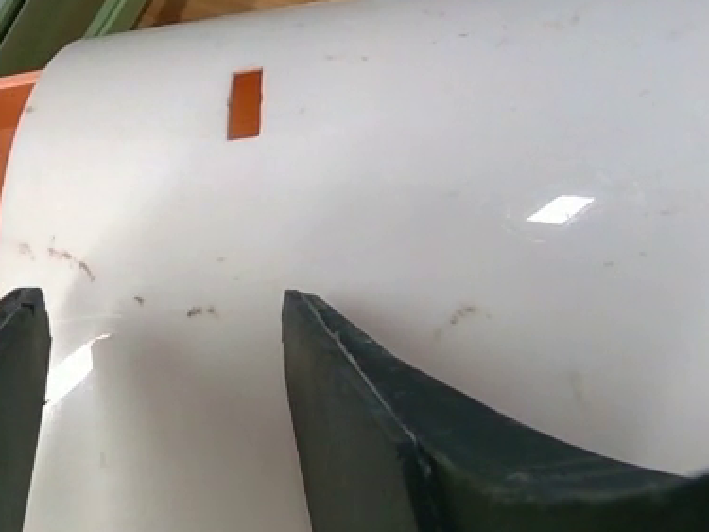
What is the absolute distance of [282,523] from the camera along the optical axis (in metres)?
0.15

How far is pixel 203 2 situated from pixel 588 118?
1.103 ft

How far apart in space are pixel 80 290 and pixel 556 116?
10.0 centimetres

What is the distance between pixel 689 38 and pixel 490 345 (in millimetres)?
73

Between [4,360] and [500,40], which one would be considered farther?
[500,40]

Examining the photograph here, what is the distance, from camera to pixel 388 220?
161mm

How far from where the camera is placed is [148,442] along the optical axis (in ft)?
0.51

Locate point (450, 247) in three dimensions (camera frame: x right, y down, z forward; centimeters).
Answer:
(1.7, -0.4, 15.8)

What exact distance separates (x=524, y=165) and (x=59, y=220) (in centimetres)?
9.5

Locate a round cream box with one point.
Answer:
[517, 180]

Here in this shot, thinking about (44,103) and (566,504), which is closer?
(566,504)

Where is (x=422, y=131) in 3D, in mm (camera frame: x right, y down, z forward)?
(13, -27, 169)

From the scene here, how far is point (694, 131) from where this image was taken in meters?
0.16

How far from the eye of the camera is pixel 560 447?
0.285 feet

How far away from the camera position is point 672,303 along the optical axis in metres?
0.15

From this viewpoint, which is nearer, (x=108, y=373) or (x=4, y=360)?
(x=4, y=360)

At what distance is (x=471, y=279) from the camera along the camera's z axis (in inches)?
6.15

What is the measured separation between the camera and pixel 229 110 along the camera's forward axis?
0.18 metres
